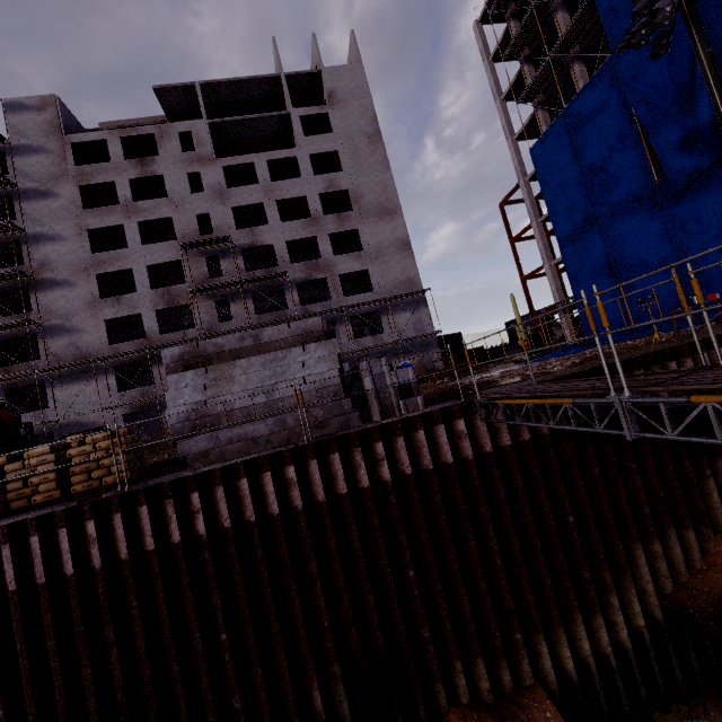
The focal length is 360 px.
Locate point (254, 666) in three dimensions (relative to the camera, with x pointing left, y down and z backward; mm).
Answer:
(2142, 6132, -7254)

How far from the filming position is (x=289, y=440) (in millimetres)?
8516

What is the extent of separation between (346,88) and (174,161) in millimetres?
18040

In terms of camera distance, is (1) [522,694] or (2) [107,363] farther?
(2) [107,363]

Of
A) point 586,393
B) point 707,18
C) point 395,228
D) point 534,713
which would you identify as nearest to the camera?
point 586,393

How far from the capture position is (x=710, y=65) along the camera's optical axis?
11742mm

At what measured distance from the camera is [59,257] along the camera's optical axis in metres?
30.1

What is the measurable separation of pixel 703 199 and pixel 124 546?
26903 mm

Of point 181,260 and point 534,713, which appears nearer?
point 534,713

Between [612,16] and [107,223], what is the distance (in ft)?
125

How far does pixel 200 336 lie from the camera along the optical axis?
29.2 m

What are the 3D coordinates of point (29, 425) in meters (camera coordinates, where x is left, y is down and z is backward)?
(10.04, 1.97, -10.95)

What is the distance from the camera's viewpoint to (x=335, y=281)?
33031mm

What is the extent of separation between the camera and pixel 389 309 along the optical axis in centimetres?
3341

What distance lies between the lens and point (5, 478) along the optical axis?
8062 mm

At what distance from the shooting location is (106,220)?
3094 cm

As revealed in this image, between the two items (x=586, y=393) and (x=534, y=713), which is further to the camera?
(x=534, y=713)

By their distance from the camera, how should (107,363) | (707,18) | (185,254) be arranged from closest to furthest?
(707,18) < (107,363) < (185,254)

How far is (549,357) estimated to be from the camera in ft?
74.1

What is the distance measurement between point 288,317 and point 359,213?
12.5 meters

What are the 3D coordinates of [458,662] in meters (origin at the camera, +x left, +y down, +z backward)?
(-2.10, 6.50, -7.78)

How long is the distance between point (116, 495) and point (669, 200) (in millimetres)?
27199

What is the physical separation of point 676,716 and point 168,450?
76.8 feet
